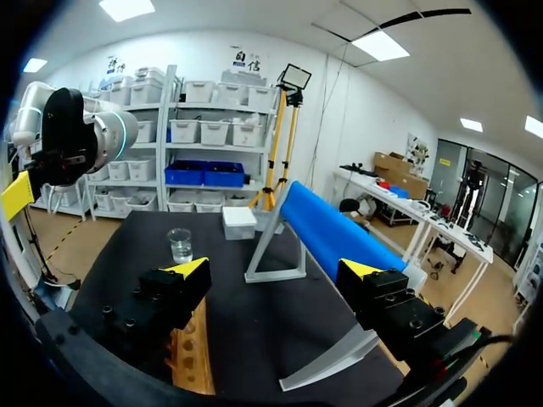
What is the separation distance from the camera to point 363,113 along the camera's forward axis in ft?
8.54

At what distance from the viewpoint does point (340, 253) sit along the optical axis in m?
0.19

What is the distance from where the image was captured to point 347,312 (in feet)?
1.11

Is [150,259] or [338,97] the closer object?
[150,259]

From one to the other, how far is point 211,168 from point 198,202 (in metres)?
0.44

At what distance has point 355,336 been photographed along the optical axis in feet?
0.39

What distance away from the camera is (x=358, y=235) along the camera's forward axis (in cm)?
17.5

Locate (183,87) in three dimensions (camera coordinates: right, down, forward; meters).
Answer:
(-1.122, -1.355, 1.676)

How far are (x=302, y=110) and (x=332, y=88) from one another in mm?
670

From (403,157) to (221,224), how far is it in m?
3.99

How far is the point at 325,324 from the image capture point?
30.9 cm

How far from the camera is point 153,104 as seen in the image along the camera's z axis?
1.30m

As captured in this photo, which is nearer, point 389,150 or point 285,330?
point 285,330

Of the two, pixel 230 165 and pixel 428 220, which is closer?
pixel 428 220

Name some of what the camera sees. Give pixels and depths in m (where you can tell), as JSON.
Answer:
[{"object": "white box", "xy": [240, 223], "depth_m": 0.571}, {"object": "beaker", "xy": [180, 244]}]

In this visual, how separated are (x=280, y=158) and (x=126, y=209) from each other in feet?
6.94

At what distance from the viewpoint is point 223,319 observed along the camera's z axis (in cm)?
29.8

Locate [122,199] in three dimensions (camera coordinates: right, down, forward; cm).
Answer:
(-173.9, 1.6, 148.9)
